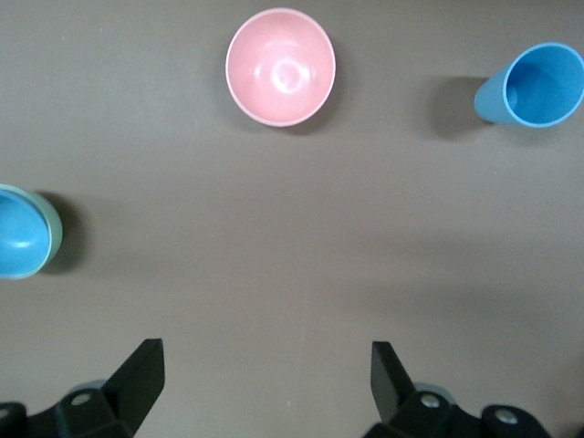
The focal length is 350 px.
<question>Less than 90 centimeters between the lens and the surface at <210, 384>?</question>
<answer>yes</answer>
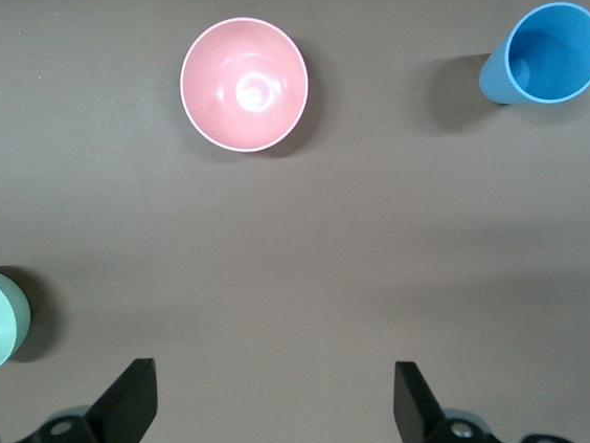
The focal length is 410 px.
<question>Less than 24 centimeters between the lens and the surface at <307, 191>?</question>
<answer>no</answer>
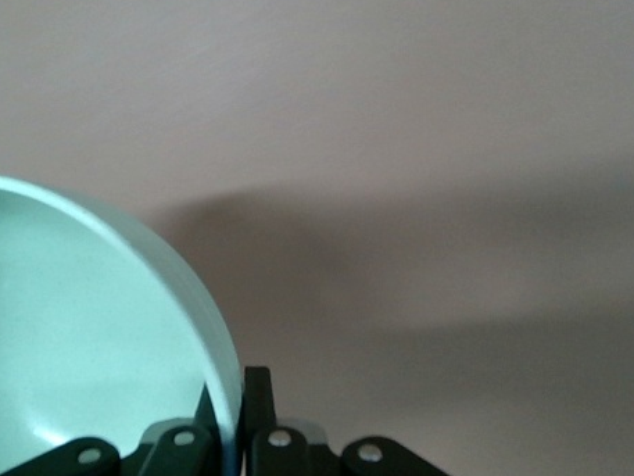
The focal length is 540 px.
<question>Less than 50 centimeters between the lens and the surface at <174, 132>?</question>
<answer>yes</answer>
